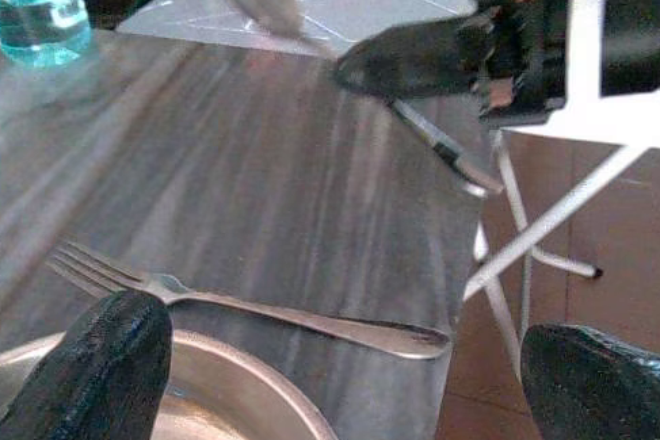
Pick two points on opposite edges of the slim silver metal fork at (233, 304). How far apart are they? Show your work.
Physical span ≈ 18.5 cm
Opposite edges: (48, 260), (439, 355)
Span in pixels = √((439 - 48)² + (355 - 260)²) = 402 px
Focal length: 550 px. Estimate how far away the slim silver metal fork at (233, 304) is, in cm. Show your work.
Distance from the camera = focal length · physical span / span in pixels = 550 · 18.5 / 402 = 25.3 cm
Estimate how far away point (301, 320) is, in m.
0.23
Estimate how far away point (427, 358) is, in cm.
22.1
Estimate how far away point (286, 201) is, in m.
0.29
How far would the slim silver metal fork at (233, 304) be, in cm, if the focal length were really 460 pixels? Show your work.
Distance from the camera = focal length · physical span / span in pixels = 460 · 18.5 / 402 = 21.2 cm
